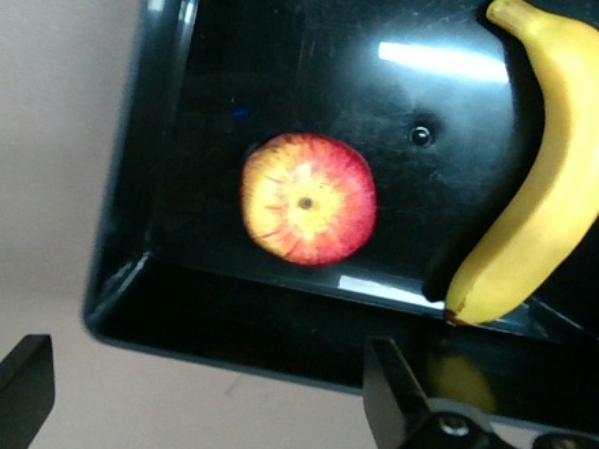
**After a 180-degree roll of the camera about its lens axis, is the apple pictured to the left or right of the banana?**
right

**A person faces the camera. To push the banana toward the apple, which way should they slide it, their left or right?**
right

